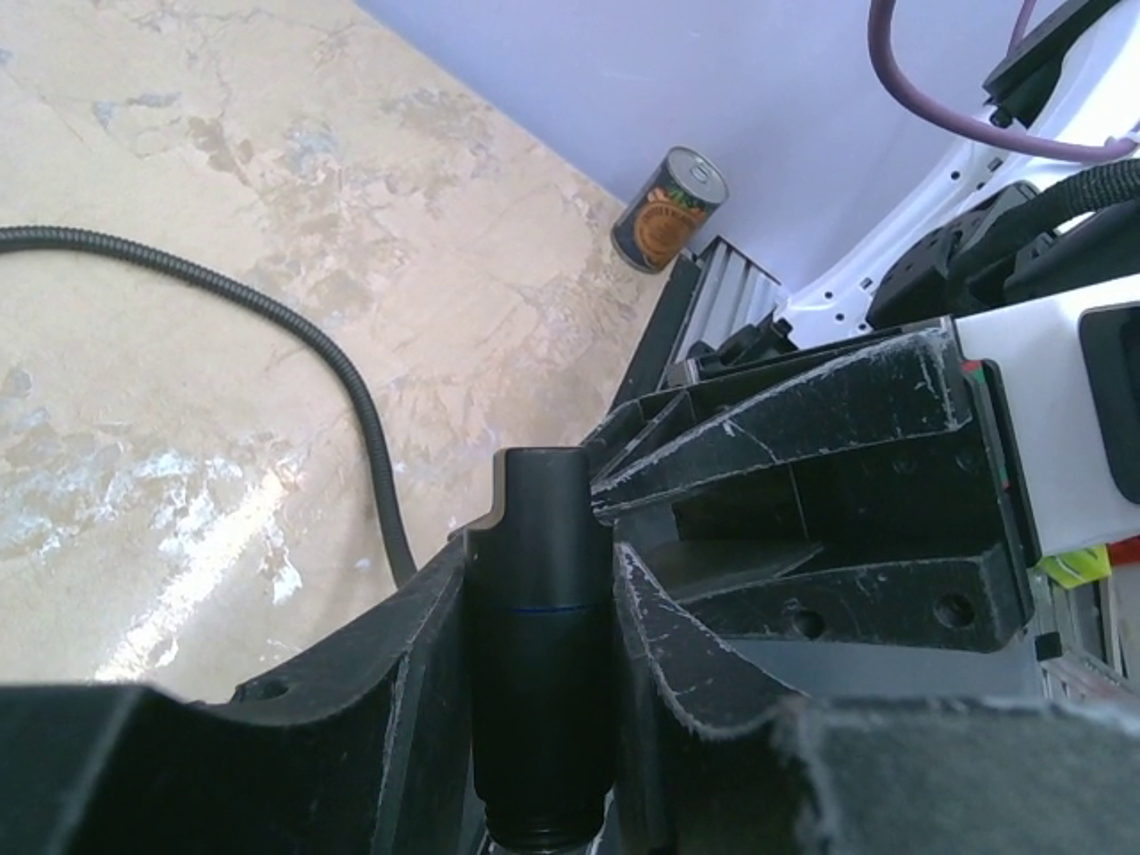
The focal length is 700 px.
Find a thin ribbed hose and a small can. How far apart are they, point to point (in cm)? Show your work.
Thin ribbed hose: at (48, 239), depth ~ 43.9 cm
Small can: at (686, 187), depth ~ 66.4 cm
Gap in the image plane ~ 45.5 cm
Depth gap = 66.4 - 43.9 = 22.5 cm
Straight-line distance = sqrt(gap in the image plane**2 + depth gap**2) = sqrt(45.5**2 + 22.5**2) = 50.8 cm
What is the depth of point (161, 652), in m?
0.367
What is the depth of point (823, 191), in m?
0.758
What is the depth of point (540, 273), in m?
0.666
